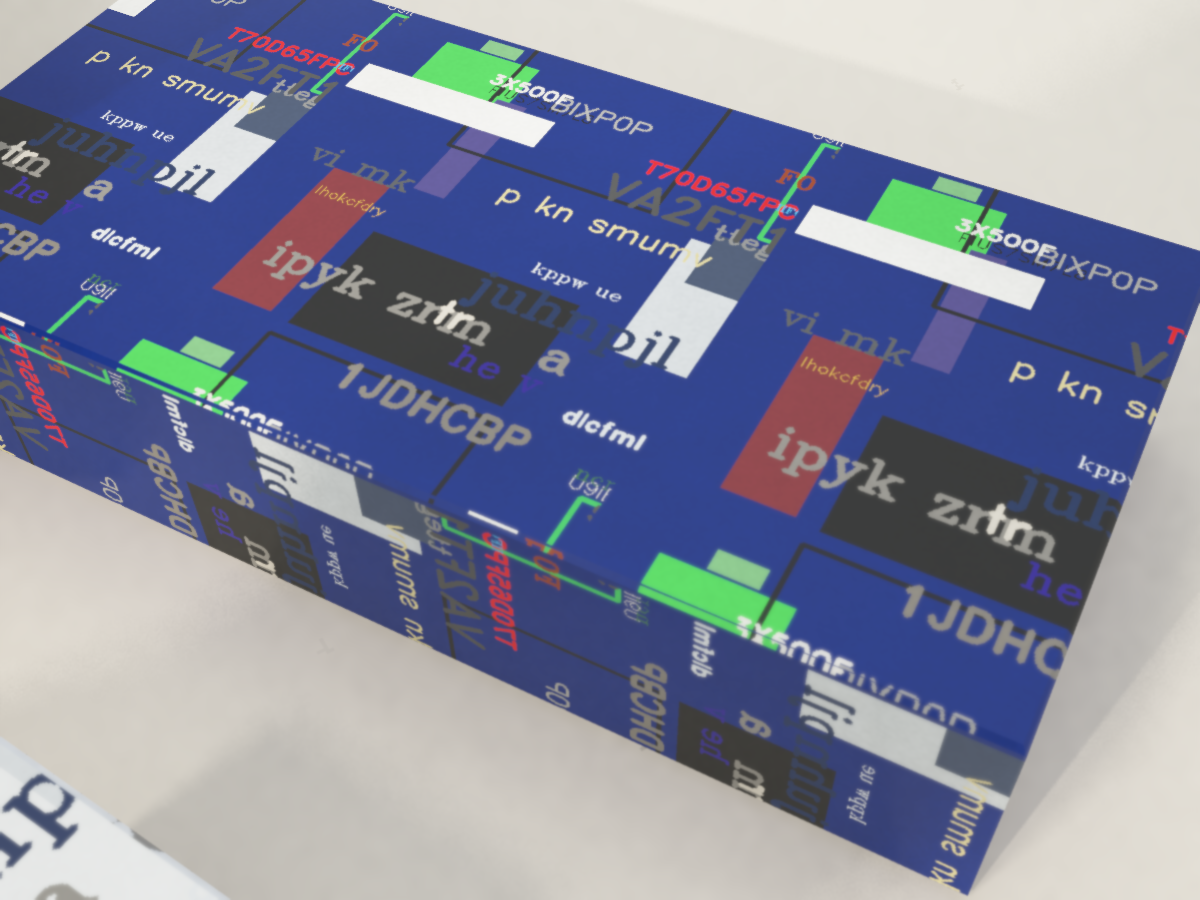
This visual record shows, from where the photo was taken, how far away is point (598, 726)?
0.205m

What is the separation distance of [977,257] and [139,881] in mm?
139

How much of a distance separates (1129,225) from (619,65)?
0.354 ft

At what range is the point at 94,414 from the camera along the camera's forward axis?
0.698ft

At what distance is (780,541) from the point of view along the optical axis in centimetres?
17.9

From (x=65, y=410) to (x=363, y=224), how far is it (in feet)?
0.170

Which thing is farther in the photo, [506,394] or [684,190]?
[684,190]

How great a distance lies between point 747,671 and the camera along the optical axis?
17.5cm

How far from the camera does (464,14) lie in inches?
12.61

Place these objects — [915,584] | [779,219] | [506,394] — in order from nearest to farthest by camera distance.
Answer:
1. [915,584]
2. [506,394]
3. [779,219]

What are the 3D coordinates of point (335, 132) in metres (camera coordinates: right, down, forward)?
(-0.042, -0.050, 0.232)

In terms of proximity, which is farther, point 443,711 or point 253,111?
point 253,111

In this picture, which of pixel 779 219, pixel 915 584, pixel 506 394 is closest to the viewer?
pixel 915 584

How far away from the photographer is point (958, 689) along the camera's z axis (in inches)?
6.48

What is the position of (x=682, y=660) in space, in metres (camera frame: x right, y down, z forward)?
(0.010, 0.026, 0.181)

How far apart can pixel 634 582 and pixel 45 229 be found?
0.108 metres

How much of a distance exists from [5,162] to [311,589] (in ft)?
0.272

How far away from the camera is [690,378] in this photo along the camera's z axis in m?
0.196

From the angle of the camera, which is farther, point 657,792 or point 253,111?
point 253,111

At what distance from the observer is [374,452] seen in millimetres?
189

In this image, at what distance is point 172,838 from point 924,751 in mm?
99

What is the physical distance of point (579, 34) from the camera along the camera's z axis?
0.315 m

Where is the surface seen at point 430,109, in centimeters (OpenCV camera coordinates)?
(-2.7, -5.5, 23.6)
